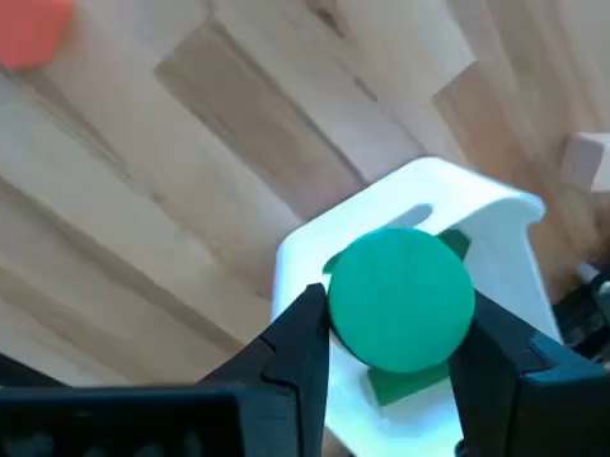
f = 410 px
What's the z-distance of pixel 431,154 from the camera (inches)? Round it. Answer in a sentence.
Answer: Along the camera's viewing axis, pixel 431,154 is 10 inches out.
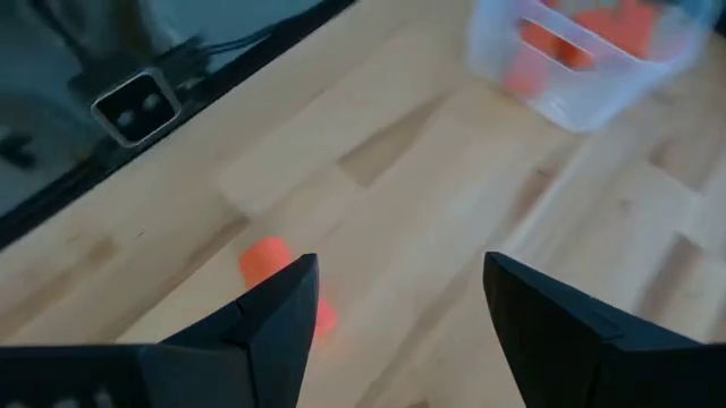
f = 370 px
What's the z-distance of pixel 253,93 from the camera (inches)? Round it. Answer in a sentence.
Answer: Along the camera's viewing axis, pixel 253,93 is 11 inches out.
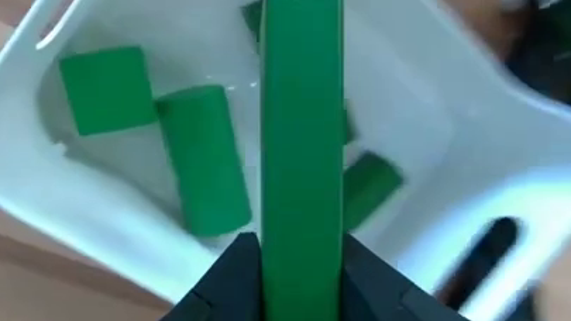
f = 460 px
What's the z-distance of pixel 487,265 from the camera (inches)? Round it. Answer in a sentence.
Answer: Along the camera's viewing axis, pixel 487,265 is 9 inches out.
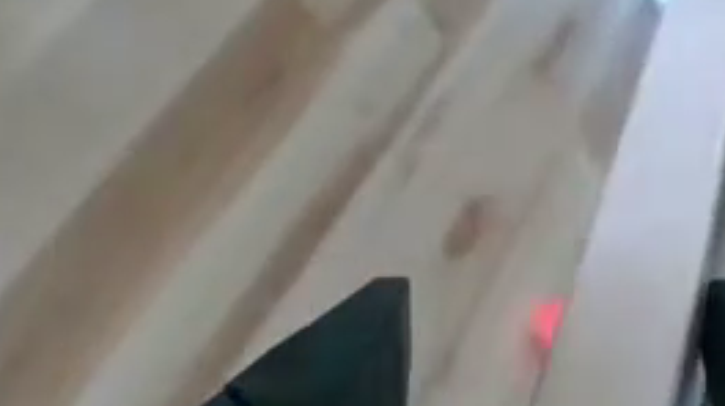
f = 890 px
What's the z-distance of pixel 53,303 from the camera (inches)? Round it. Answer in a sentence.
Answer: Along the camera's viewing axis, pixel 53,303 is 12 inches out.
